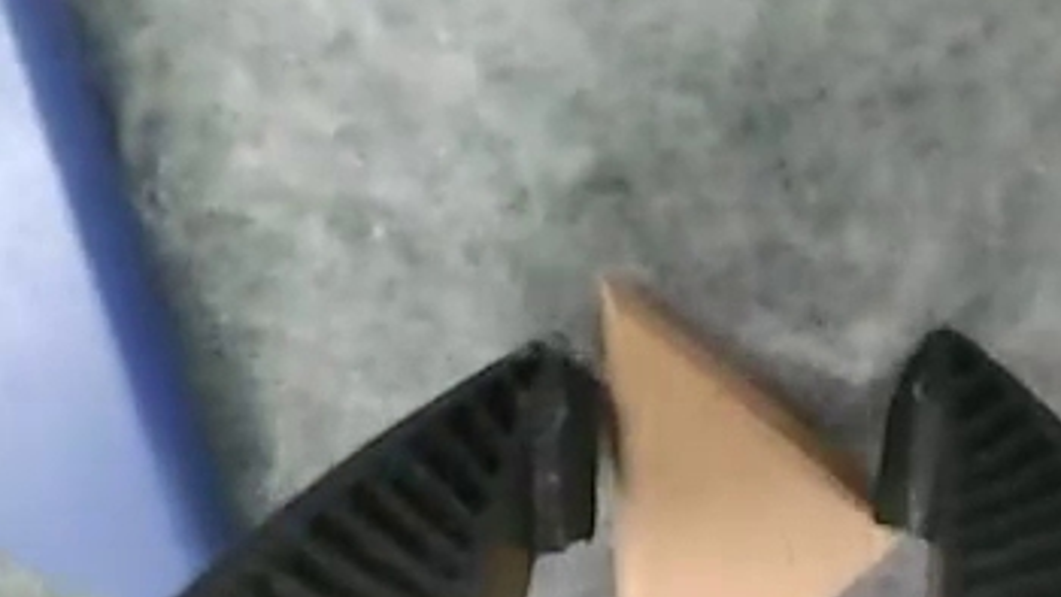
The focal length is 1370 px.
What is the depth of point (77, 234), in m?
0.11
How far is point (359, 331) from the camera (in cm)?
11.6
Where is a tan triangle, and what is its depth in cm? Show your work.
Pixel: (719, 540)
Opposite edges: (614, 525), (872, 510)
Size in the image = √((872 − 614)² + (525 − 510)²) = 258 px
Physical size ≈ 2.2 cm
Depth = focal length × physical size / size in the image = 1370 × 2.2 / 258 = 11.7 cm
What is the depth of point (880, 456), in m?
0.12
